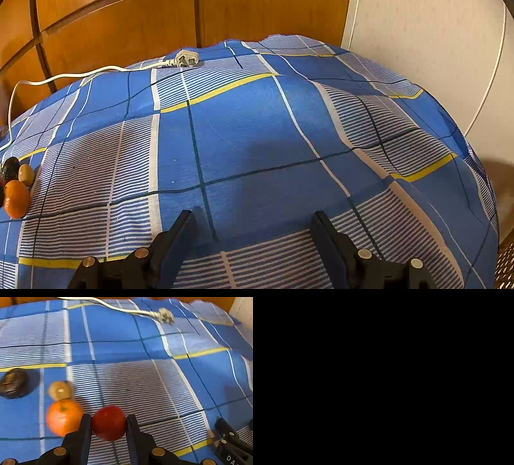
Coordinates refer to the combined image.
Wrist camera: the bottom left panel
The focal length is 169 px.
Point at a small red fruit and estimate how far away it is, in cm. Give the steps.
Position in the image: (109, 423)
Edge pixels: (108, 405), (108, 441)
Apparent span = 441 - 405 = 36 px
True span ≈ 2.6 cm
Distance from the camera = focal length × true span / apparent span = 169 × 2.6 / 36 = 12.2 cm
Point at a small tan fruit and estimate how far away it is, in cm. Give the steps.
Position in the image: (60, 390)
Edge pixels: (48, 392), (70, 388)
Apparent span = √((70 - 48)² + (392 - 388)²) = 22 px
True span ≈ 2.6 cm
Distance from the camera = focal length × true span / apparent span = 169 × 2.6 / 22 = 20.0 cm
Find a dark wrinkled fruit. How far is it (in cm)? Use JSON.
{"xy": [12, 383], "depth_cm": 17.6}
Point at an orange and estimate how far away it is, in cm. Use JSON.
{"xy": [63, 420], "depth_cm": 15.4}
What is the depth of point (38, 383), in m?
0.212
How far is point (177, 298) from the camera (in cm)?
44.9
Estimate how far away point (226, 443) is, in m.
0.138
